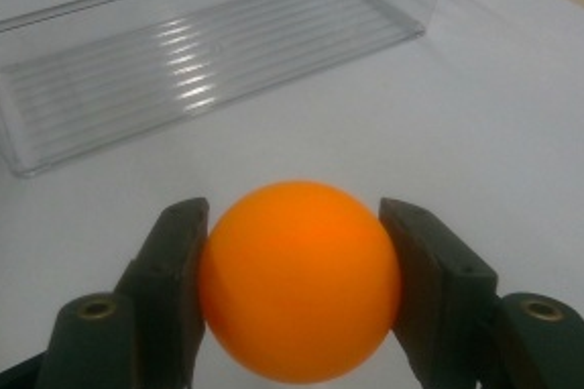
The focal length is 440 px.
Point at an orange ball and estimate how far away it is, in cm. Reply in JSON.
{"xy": [298, 280], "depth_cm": 6.7}
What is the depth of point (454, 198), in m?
0.200
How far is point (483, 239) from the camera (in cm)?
18.7
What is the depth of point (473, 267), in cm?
7.0
